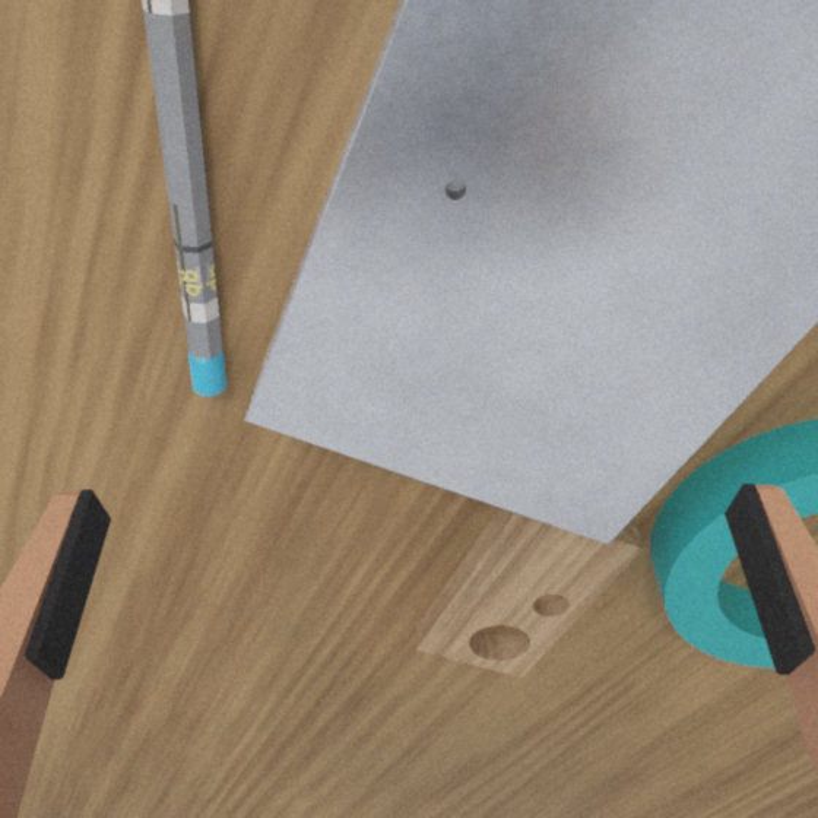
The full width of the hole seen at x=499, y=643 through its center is 1.0 inches.
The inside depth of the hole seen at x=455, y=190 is 0.2 inches.
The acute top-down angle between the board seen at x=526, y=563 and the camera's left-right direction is 68 deg.
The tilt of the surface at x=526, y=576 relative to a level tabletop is 0 deg.
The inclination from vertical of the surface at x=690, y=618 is 90 deg.
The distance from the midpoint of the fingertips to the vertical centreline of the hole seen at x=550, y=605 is 6.5 inches.
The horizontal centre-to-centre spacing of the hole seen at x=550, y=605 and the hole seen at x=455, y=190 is 7.4 inches.
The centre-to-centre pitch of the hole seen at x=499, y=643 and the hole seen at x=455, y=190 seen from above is 8.3 inches.
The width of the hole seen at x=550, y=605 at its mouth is 0.6 inches.
